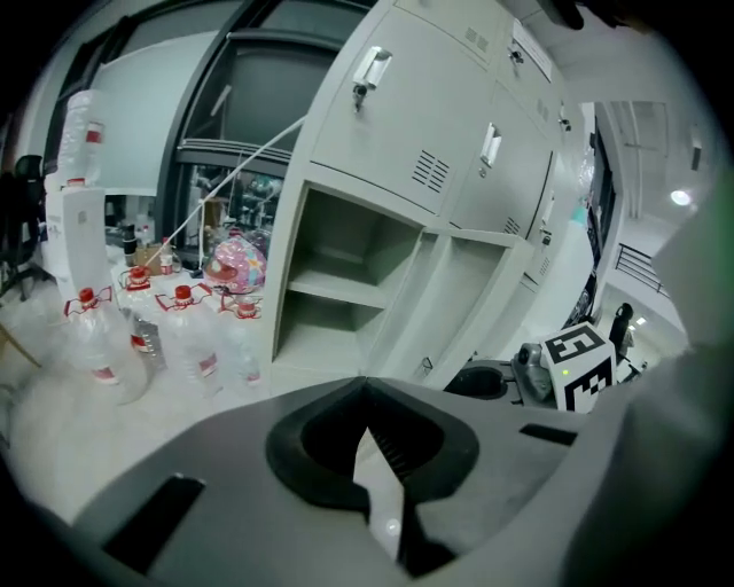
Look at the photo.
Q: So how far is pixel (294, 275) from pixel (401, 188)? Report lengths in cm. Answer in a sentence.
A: From pixel (294, 275) to pixel (401, 188) it is 30.6 cm.
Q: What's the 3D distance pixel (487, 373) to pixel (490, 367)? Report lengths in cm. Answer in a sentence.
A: The distance of pixel (487, 373) from pixel (490, 367) is about 0.9 cm.
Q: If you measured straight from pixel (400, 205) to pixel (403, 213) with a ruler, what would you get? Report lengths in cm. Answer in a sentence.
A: The segment joining pixel (400, 205) and pixel (403, 213) has a length of 1.5 cm.
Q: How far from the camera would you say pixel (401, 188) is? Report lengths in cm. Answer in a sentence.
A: From where the picture was taken, pixel (401, 188) is about 28.0 cm away.
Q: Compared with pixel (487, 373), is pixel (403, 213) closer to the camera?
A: Nope.
